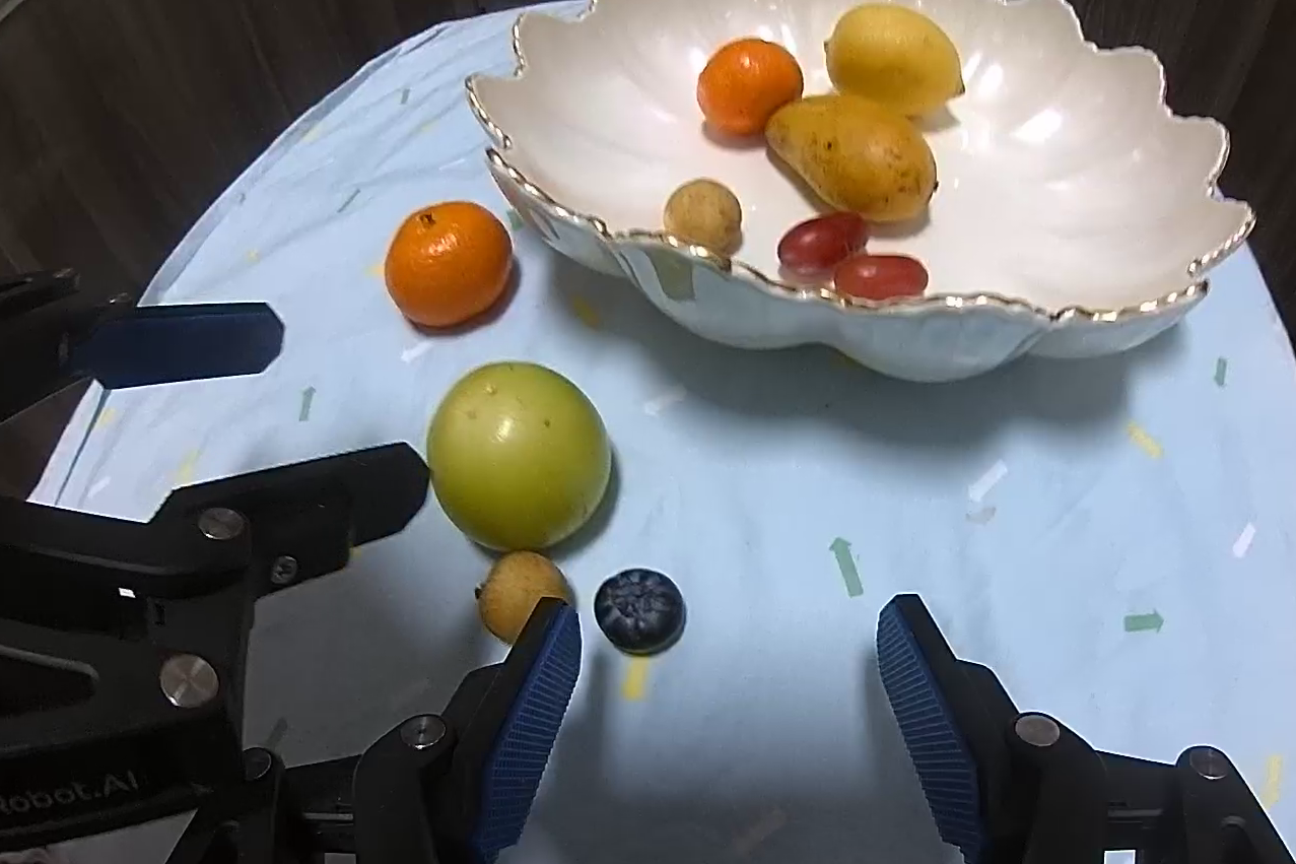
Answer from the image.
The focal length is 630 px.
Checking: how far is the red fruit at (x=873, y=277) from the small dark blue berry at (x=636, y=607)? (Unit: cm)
Just about 12.2 cm.
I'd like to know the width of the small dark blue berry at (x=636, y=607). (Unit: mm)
About 21 mm.
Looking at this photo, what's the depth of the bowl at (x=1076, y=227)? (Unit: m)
That's 0.215 m.
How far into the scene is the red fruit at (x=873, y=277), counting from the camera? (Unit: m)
It's about 0.189 m away.
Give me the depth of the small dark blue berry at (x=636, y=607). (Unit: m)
The camera is 0.145 m from the small dark blue berry at (x=636, y=607).
